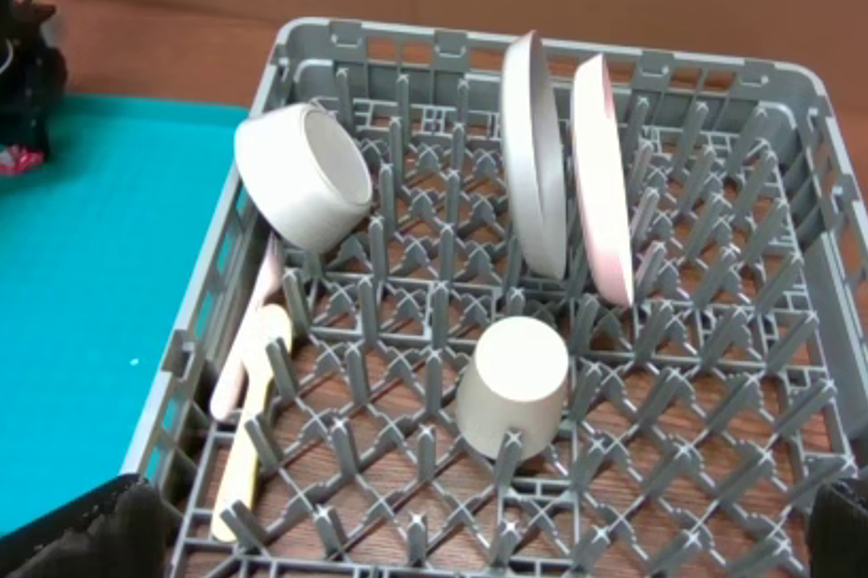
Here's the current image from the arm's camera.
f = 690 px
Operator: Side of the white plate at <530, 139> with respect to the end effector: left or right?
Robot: Pretty sure it's right.
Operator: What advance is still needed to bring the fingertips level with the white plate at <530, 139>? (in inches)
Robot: The white plate at <530, 139> is 13.8 in ahead.
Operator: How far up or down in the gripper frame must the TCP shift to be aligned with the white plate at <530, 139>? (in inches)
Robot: You'd move 1.5 in down.
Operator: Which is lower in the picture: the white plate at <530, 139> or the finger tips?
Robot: The finger tips are lower in the picture.
